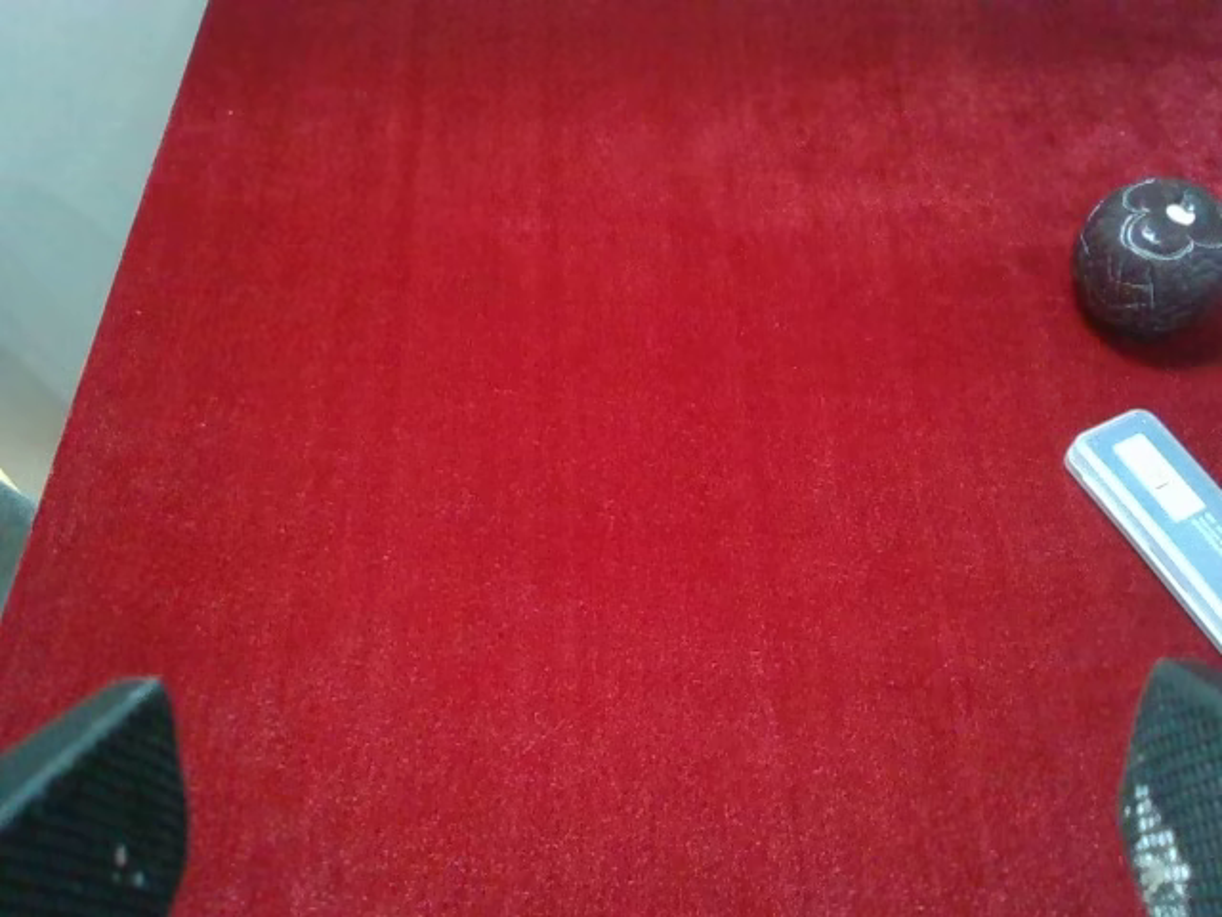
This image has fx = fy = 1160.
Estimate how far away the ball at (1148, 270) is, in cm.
45.4
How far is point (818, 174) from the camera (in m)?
0.560
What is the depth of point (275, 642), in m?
0.404
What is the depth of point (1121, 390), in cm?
47.4
